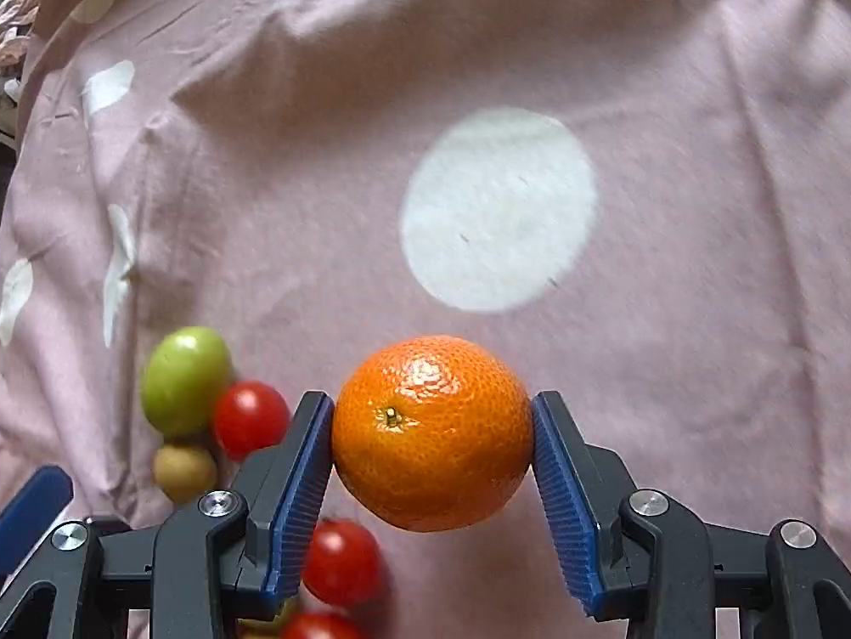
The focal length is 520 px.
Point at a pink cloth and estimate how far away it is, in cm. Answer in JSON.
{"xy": [607, 38], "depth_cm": 16.2}
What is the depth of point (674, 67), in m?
0.151
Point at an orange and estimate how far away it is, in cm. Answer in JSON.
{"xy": [433, 437], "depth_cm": 9.7}
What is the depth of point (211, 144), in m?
0.230
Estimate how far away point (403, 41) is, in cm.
18.6
